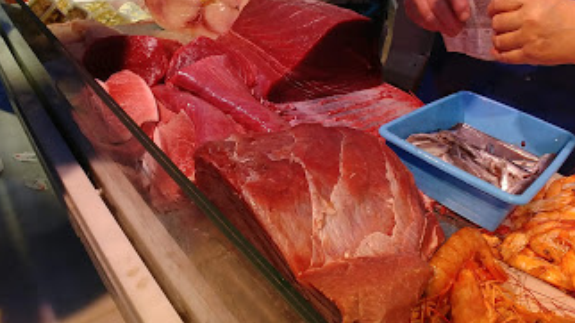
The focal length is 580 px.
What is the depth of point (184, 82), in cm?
84.4
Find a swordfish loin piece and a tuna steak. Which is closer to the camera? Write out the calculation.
Swordfish loin piece: at (329, 222), depth ≈ 56.6 cm
Tuna steak: at (309, 47), depth ≈ 91.1 cm
Compare the depths: 56.6 < 91.1
Closer: swordfish loin piece
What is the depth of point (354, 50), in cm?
94.0
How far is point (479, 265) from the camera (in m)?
0.592
